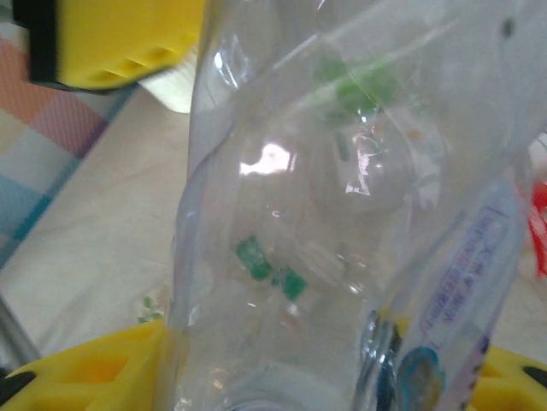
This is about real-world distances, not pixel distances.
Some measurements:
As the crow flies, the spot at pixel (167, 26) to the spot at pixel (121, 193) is 402 mm.
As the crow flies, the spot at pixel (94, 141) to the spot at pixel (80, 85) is 581 mm.
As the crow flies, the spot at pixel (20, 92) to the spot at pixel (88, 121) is 110 mm.
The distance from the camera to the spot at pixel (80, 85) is 121 mm.
